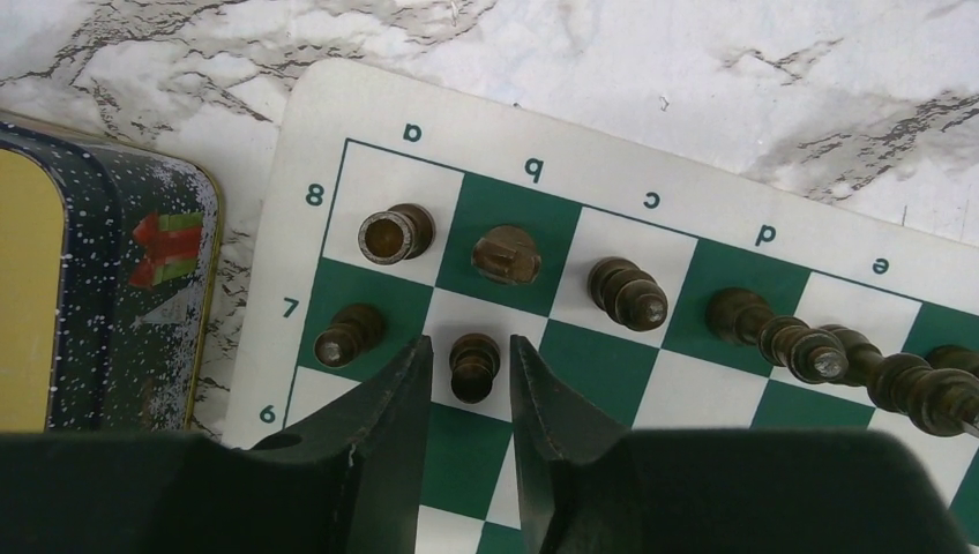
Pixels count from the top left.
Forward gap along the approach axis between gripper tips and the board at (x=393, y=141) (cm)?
4.8
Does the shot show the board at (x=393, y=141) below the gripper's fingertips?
no
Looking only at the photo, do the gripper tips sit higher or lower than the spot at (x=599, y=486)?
higher
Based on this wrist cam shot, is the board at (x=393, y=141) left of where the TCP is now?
yes
